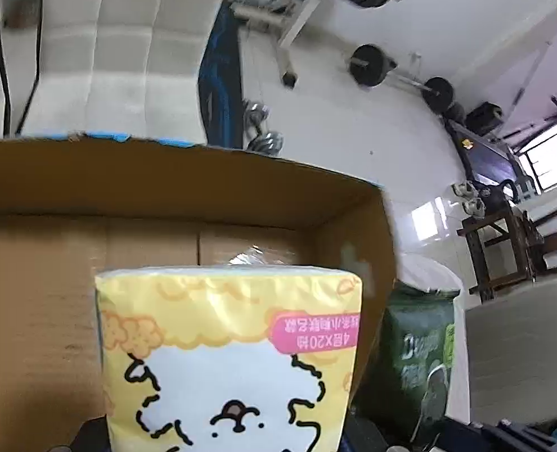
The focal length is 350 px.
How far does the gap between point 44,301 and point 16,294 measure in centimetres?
2.0

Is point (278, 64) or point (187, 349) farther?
point (278, 64)

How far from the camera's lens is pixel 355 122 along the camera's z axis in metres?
1.481

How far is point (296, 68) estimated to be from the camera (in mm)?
1455

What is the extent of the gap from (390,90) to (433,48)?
16.32 inches

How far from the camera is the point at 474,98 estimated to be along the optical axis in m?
2.077

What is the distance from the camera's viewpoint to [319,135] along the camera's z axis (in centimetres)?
131.9

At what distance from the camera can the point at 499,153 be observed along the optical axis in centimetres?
225.7

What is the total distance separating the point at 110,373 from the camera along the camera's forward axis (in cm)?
6.7

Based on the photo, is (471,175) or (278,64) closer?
(278,64)

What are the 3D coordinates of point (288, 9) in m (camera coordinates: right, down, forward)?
(0.085, -0.986, 1.342)

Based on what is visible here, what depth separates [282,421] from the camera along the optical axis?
0.247ft

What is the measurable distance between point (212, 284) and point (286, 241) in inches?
7.67

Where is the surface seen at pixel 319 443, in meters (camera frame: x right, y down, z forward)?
(0.013, 0.056, 0.078)

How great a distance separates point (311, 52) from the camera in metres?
1.587

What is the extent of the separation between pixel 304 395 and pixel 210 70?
3.584 feet

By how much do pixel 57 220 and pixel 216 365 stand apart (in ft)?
0.582

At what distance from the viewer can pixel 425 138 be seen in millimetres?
1793

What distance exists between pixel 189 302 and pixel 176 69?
660 millimetres

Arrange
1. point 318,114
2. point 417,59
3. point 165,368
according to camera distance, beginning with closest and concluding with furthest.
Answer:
1. point 165,368
2. point 318,114
3. point 417,59

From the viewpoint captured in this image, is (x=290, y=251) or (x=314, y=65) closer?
(x=290, y=251)

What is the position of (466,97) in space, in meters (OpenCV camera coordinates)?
(1.352, -0.962, 2.078)

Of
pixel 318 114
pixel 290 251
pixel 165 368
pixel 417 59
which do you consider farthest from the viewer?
pixel 417 59
